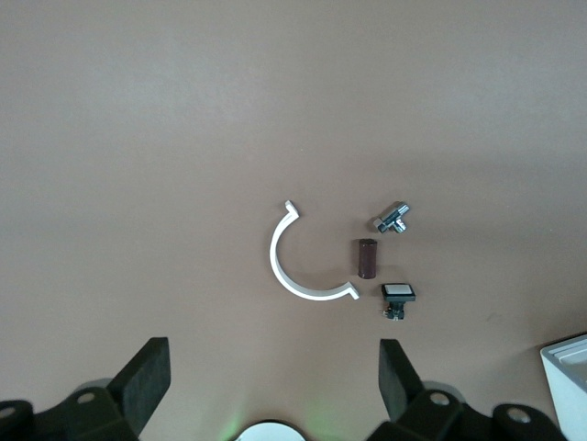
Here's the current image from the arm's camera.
How far should the fingers shift up or down, in the wrist frame, to be in line with the metal fitting at (390, 220), in cm? Roughly is fine. Reply in plain English. -> Target offset 3 cm up.
In the photo, does the metal fitting at (390, 220) appear to the left of the hand? -> No.
Left or right of the gripper: the brown cylinder at (368, 245)? Reply in plain English. -> Right!
Would the gripper still be short of the brown cylinder at (368, 245) after advancing 100 cm in the direction it points? -> No.
In gripper-forward terms, how far away is the metal fitting at (390, 220) from the tips, in cm? Roughly is fine. Reply in plain English. -> That'd be 40 cm.
